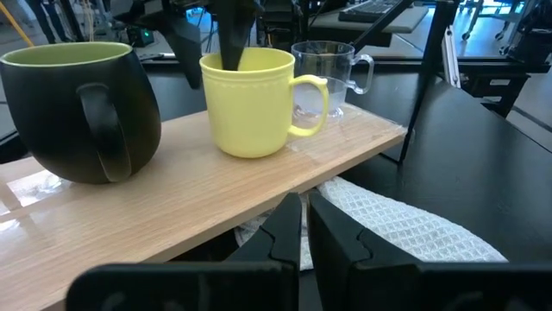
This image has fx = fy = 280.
A stop to keep the mug from being dragged toward the gripper should go on which side of the mug, left or right, in the camera's view? right
Which direction in the picture, right or left, would the mug travel if it were pushed directly toward the gripper? right
